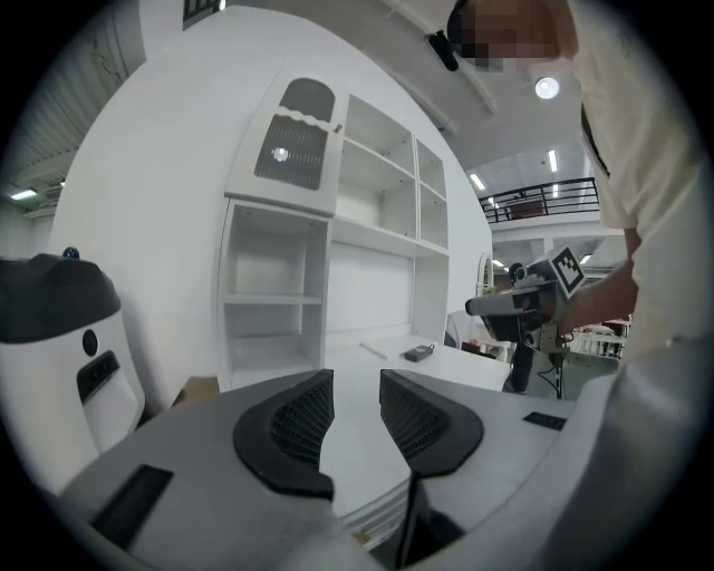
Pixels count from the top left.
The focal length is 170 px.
distance camera to the surface at <243, 358>: 517 mm.
the surface at <305, 384> camera depth: 93 mm.
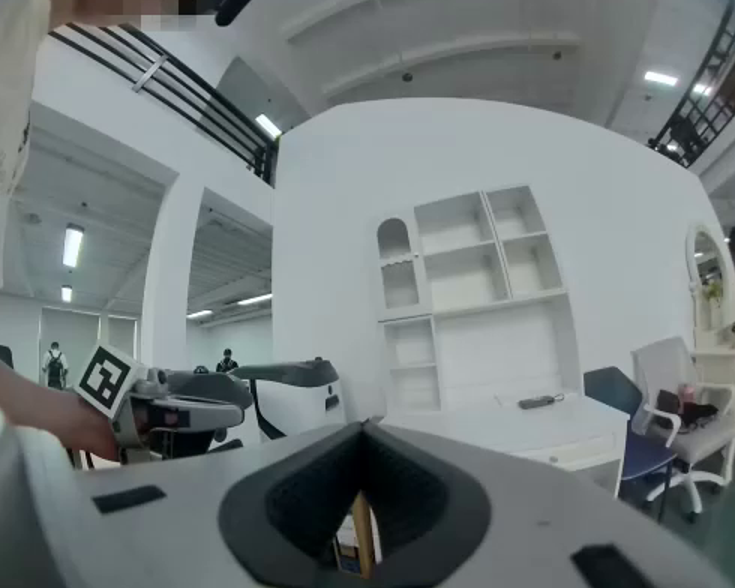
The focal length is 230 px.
distance camera to the surface at <345, 234>: 1731 mm.
the desk at <540, 435> camera depth: 577 mm.
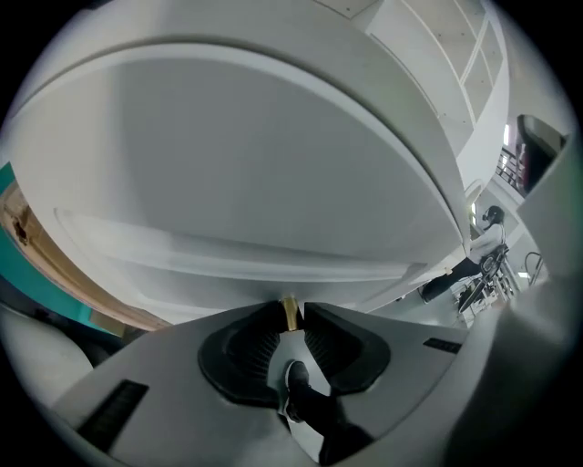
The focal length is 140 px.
distance camera to the little brass knob at <290, 306>: 96 mm.
the surface at <396, 336> camera depth: 45 mm.
